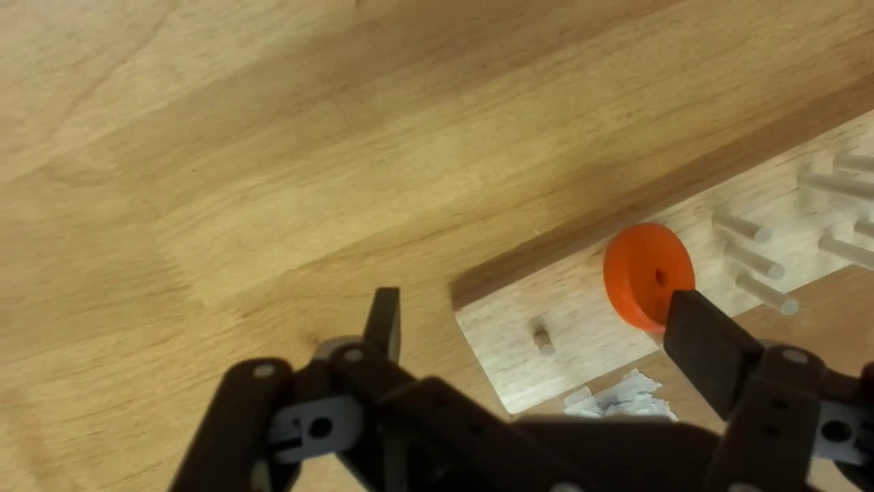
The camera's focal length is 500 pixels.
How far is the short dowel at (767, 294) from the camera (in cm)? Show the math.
Real span ≈ 2.6 cm
Opposite edges: (736, 278), (797, 310)
Apparent span = sqrt((797 - 736)^2 + (310 - 278)^2) = 69 px
Depth = focal length * real span / apparent span = 500 * 2.6 / 69 = 18.8 cm
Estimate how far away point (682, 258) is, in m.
0.172
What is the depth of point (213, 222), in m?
0.201
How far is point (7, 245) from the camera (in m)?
0.203
